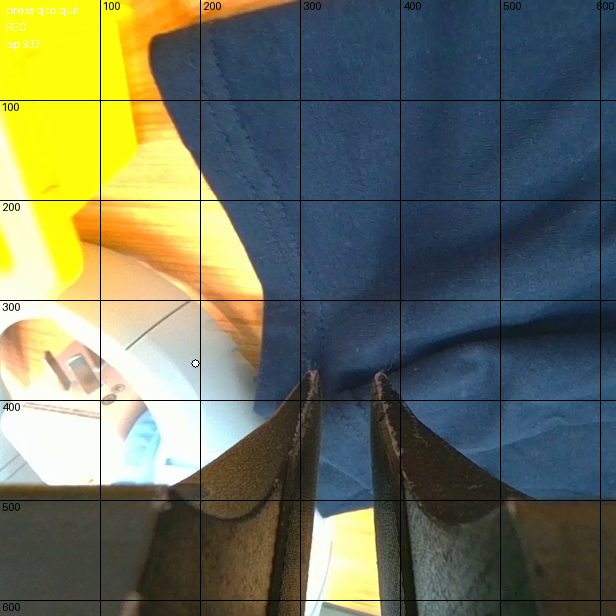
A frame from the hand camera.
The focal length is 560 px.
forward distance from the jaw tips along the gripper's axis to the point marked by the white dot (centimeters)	2.5
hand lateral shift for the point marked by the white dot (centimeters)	left 5.1
